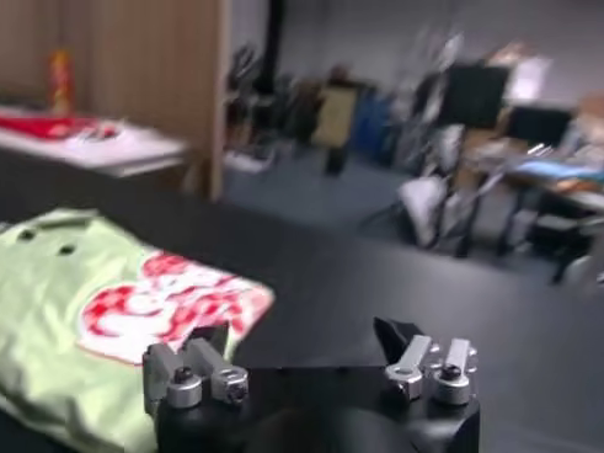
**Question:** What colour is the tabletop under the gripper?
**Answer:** The tabletop is black.

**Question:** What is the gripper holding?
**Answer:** The gripper isn't holding anything; its jaws are open and empty.

**Question:** The point at (142, 316) is how far from the camera (cm)? No need to be exact.
**Answer:** In this image, the depth of the point at (142, 316) is roughly 27 centimeters.

**Question:** Quick one: depth of the point at (244, 315) (cm)? No need to be exact.
**Answer:** The estimated depth of the point at (244, 315) from the camera is 30 centimeters.

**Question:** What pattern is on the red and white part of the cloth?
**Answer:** It has a checkered pattern.

**Question:** Camera distance of the spot at (23, 308) (cm)? No need to be exact.
**Answer:** The spot at (23, 308) is at a depth of 26 centimeters.

